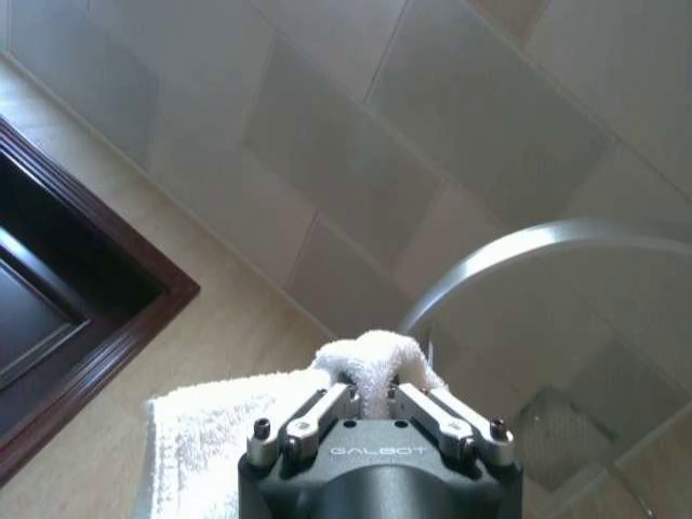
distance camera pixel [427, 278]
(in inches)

45.8 in

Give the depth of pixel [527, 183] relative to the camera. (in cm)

98.4 cm

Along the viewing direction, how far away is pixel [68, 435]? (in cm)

73.5 cm

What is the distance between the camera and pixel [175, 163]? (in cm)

128.5 cm

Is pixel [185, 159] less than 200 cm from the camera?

yes

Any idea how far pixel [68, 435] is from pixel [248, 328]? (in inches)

19.8 in

